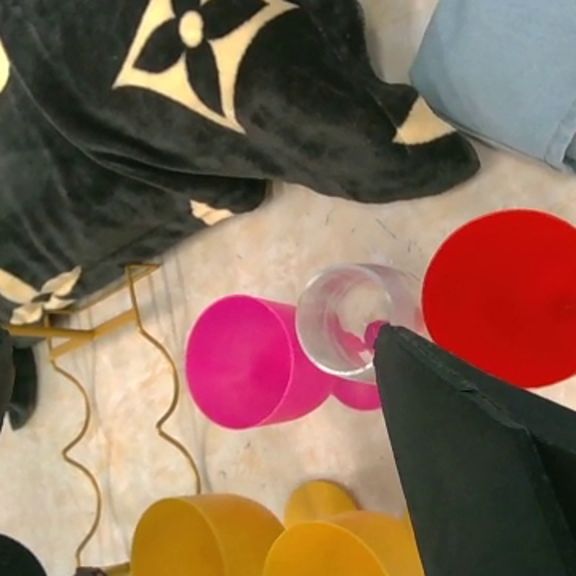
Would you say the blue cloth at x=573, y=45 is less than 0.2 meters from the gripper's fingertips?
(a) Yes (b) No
b
